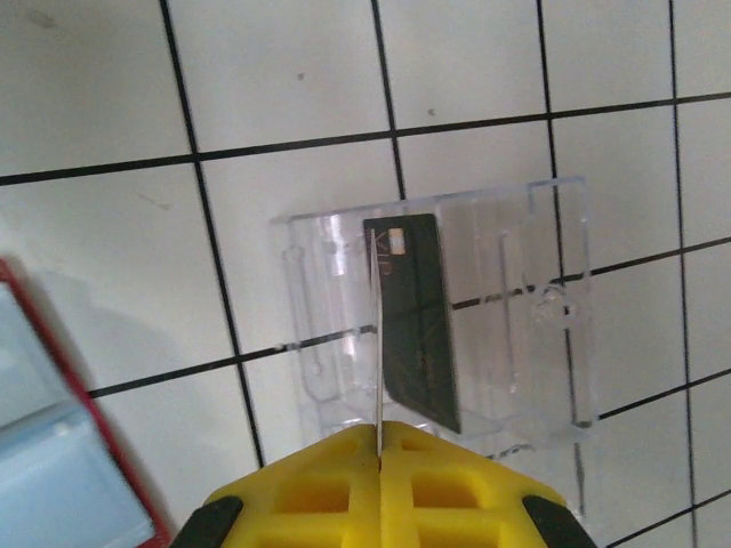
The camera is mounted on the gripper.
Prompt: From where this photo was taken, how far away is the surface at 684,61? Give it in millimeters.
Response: Depth: 290 mm.

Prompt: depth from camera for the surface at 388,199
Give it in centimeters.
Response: I'd say 24 cm.

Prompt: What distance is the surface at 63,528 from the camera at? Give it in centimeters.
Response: I'd say 20 cm.

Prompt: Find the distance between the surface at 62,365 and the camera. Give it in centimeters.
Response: 20 cm or so.

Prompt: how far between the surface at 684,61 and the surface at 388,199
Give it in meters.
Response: About 0.22 m apart.

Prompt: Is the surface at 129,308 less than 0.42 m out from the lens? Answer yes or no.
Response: yes

